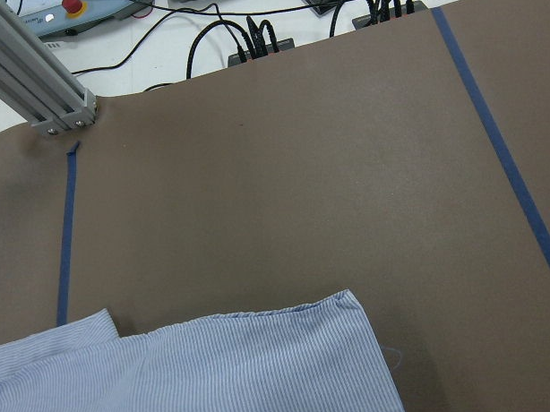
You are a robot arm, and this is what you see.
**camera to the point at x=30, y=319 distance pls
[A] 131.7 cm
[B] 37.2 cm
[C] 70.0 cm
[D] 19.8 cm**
B

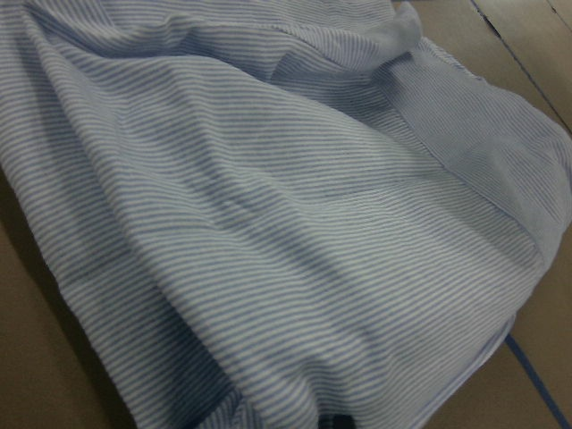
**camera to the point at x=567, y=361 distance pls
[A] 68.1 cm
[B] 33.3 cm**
B

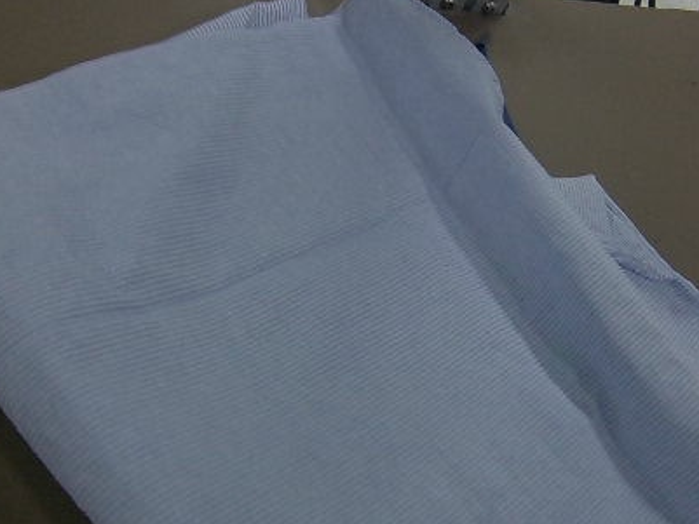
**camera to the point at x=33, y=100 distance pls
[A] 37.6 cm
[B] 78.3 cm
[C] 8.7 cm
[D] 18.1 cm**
A

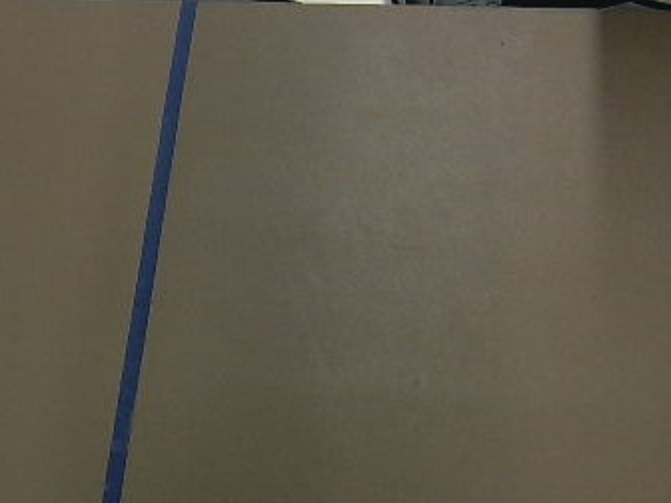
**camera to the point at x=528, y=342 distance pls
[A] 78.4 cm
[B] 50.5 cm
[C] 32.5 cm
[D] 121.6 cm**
B

